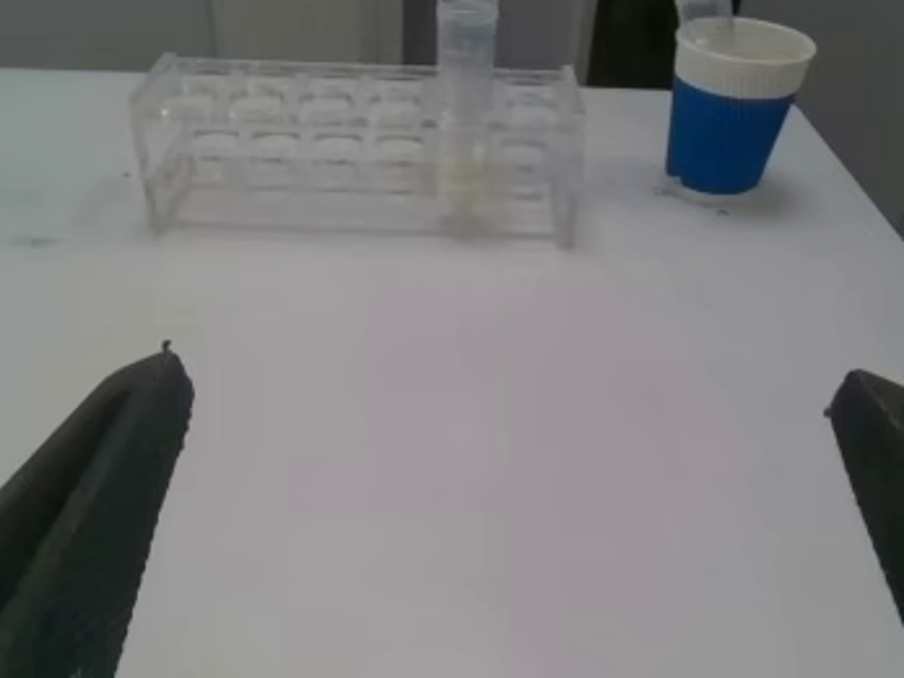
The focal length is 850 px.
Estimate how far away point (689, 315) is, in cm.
42.7
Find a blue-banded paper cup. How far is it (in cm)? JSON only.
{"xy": [744, 63], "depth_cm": 45.3}
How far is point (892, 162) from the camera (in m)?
1.550
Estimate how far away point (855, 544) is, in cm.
32.0
